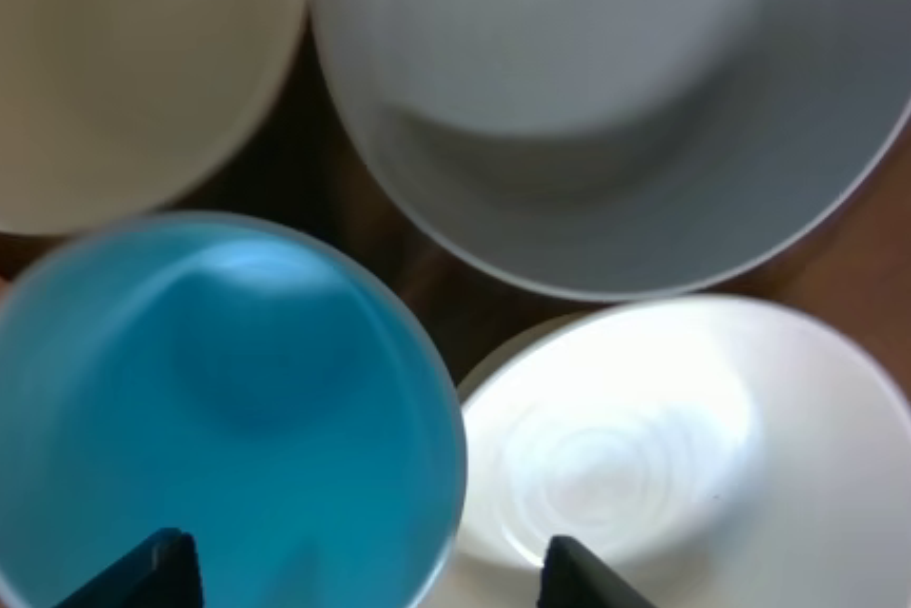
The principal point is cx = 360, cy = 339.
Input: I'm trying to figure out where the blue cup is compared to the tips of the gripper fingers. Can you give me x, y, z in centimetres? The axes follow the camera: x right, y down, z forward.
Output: (-4.0, -2.1, 8.5)
